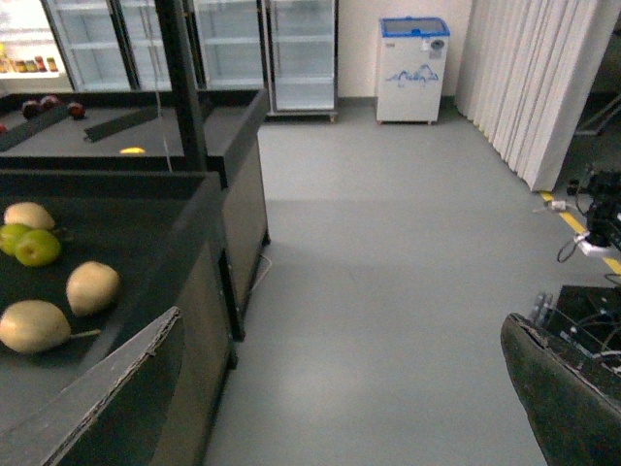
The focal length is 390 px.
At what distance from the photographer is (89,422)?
0.064m

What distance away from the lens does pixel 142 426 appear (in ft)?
0.260

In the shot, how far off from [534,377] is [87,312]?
2.506 ft

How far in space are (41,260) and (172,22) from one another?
23.22 inches

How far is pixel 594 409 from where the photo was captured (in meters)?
0.071

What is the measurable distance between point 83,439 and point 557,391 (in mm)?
90

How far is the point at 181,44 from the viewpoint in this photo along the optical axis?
0.891 metres

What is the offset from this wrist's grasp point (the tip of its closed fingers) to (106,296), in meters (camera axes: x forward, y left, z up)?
(0.601, 0.382, -0.085)

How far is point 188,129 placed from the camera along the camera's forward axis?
0.987 m

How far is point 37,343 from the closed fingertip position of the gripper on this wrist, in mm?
684

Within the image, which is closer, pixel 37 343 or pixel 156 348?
pixel 156 348

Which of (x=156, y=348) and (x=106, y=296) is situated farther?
(x=106, y=296)

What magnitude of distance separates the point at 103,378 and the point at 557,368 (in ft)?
0.296

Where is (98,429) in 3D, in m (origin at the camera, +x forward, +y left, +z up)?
(0.066, 0.037, -0.033)

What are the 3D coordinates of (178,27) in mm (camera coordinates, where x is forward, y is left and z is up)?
(874, 303, 479)

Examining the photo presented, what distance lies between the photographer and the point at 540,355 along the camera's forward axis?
0.083m

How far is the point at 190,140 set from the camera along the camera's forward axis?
99.9 centimetres

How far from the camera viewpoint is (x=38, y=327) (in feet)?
1.980

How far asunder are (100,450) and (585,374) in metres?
0.091

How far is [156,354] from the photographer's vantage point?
0.270 feet

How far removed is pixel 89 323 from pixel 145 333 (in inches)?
27.87

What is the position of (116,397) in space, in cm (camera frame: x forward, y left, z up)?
(7.0, 3.6, -2.9)
